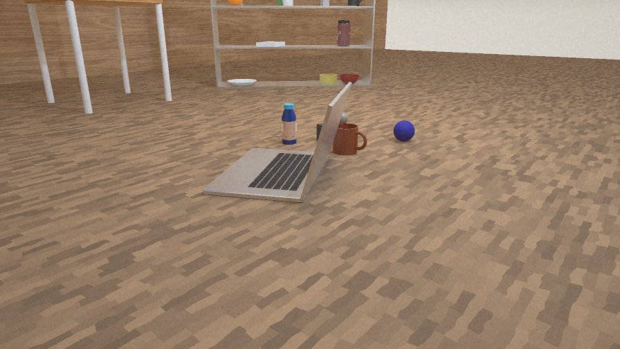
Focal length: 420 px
Estimate how far from the lens the bottle at 288,124 is. In millimeters, please. Roughly is fine. ~1286 millimeters.
Work out how far the ball at 404,131 is from the camera's viewpoint. In millimeters, please. Roughly is fine. ~1305 millimeters.
Please report the distance between the lens and the mug at 347,140. In millimeters, please. Roughly is fine. ~1189 millimeters.
Is the laptop at 280,166 more than 500 millimeters from where the picture was taken? Yes.
i need the depth for pixel 436,221
In millimeters, please. Roughly is fine. ~808 millimeters.
